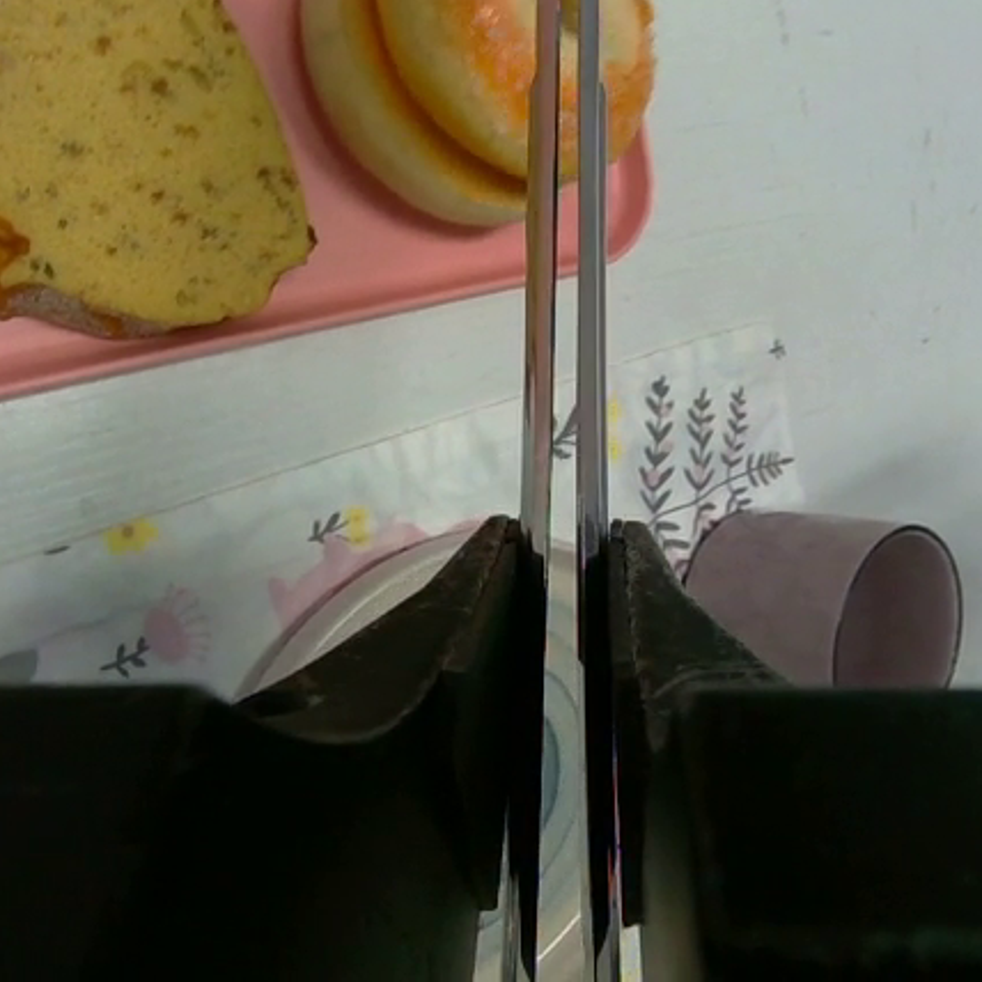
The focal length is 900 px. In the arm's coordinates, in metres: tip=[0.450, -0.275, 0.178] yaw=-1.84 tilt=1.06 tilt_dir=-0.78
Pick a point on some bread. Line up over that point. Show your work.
Bread: at (74, 92)
Spot straight below the gripper: (240, 489)
Error right in the image ≈ -0.049 m
Error up in the image ≈ 0.099 m
Image right, in the arm's axes = (cos(yaw), sin(yaw)) = (cos(-1.84), sin(-1.84)) = (-0.266, -0.964)
Image up, in the arm's axes = (-sin(yaw), cos(yaw)) = (0.964, -0.266)
Move = error right × image right + error up × image up = -0.049 × (-0.266, -0.964) + 0.099 × (0.964, -0.266) = (0.108, 0.021) m
Target = tip + move = (0.450, -0.275) + (0.108, 0.021) = (0.558, -0.254) m
Distance to move = √(0.108² + 0.021²) = 0.110 m
Lined up before moving (within 0.02 m)? 0.110 ≥ 0.02, so no
